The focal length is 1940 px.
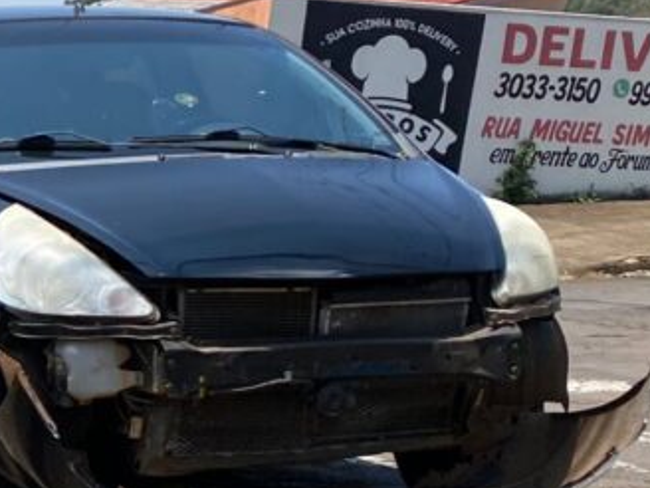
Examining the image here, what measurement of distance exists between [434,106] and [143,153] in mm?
18288

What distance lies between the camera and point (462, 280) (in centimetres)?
581

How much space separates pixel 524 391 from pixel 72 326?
141 centimetres

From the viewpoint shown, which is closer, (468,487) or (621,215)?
(468,487)

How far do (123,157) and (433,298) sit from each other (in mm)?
1199

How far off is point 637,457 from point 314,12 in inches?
627

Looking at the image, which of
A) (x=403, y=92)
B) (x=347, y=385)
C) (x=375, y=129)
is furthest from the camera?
(x=403, y=92)

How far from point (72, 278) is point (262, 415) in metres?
0.67

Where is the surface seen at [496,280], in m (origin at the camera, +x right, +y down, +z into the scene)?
(0.51, 0.11, 5.88)

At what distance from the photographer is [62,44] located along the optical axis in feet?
23.0

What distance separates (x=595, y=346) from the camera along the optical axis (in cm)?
1338

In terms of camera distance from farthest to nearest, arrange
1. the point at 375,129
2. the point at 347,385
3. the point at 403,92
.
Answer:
1. the point at 403,92
2. the point at 375,129
3. the point at 347,385

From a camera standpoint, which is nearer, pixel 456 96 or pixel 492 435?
pixel 492 435

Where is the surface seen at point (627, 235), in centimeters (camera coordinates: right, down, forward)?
(344, -10, 2267)

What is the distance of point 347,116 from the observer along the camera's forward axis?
7.00 meters

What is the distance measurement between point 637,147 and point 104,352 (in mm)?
21103

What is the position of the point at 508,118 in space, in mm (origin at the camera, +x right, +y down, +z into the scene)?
(2306, -1592, 24983)

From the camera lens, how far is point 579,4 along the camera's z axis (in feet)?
155

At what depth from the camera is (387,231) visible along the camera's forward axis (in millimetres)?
5755

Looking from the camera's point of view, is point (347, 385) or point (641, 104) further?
point (641, 104)

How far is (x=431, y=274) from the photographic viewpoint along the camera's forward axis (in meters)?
5.70

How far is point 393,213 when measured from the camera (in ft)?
19.3

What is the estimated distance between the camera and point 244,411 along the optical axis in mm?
5495
